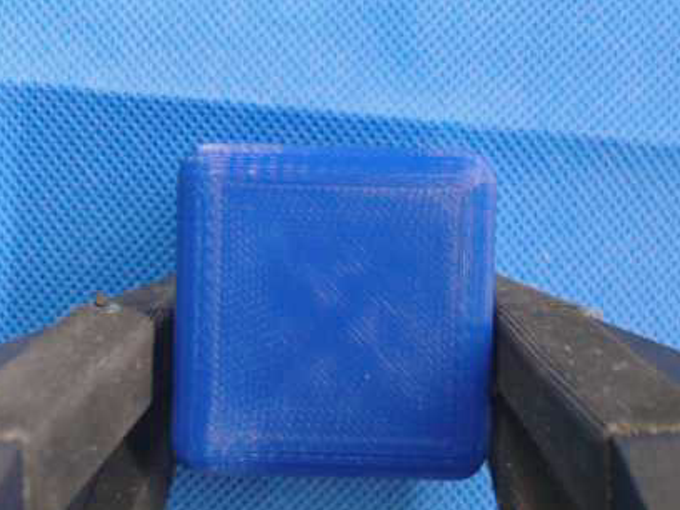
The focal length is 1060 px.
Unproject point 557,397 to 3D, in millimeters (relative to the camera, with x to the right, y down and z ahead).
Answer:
(23, 15, 112)

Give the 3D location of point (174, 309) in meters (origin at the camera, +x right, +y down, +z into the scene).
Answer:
(-0.022, 0.007, 0.139)

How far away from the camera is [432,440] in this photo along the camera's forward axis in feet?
0.430

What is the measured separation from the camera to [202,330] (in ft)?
0.423

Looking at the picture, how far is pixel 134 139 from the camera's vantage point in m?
0.167

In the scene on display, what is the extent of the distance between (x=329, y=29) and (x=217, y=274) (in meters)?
0.056

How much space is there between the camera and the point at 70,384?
10.7 centimetres

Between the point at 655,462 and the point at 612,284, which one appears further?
the point at 612,284

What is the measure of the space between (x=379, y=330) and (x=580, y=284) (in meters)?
0.055

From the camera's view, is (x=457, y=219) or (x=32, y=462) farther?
(x=457, y=219)

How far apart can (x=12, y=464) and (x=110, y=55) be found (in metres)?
0.092

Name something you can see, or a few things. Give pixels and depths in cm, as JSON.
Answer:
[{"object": "blue block", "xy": [335, 312], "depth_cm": 13.0}]

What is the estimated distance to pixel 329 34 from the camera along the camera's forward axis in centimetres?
16.8

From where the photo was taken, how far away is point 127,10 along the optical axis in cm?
16.6

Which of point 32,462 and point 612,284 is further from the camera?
point 612,284

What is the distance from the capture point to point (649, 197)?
172 mm

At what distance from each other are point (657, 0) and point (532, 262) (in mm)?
46

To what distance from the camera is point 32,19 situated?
0.166 metres
